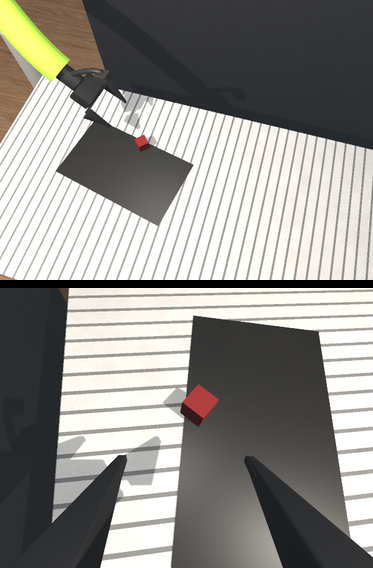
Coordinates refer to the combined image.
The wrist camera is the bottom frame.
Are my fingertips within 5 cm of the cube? No.
